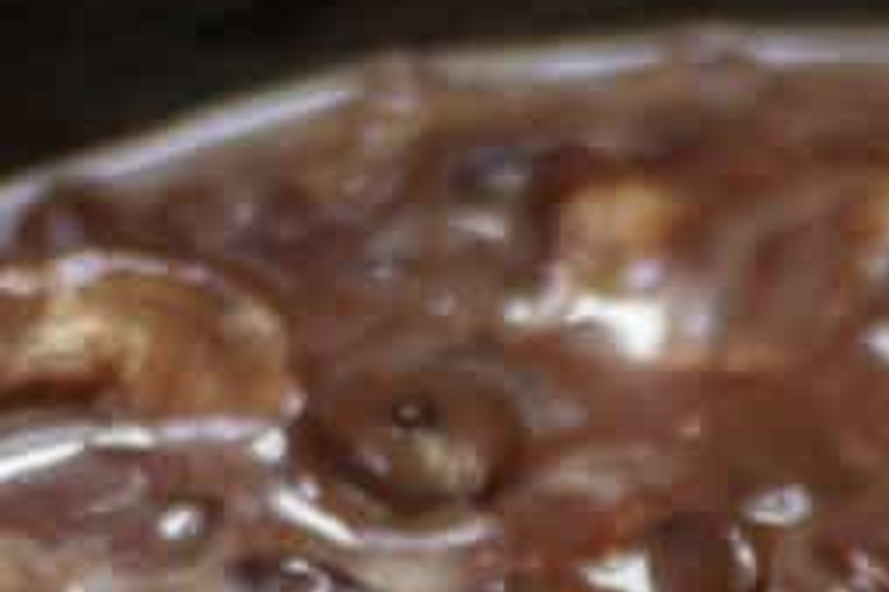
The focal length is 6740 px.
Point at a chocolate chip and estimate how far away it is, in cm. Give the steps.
Pixel: (418, 436)
Opposite edges: (309, 411), (519, 457)
Span in pixels = √((519 - 309)² + (457 - 411)²) = 215 px
Physical span ≈ 1.3 cm
Distance from the camera = focal length × physical span / span in pixels = 6740 × 1.3 / 215 = 40.8 cm
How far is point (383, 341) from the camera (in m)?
0.403
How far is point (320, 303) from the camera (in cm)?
40.7
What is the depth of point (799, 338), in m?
0.404
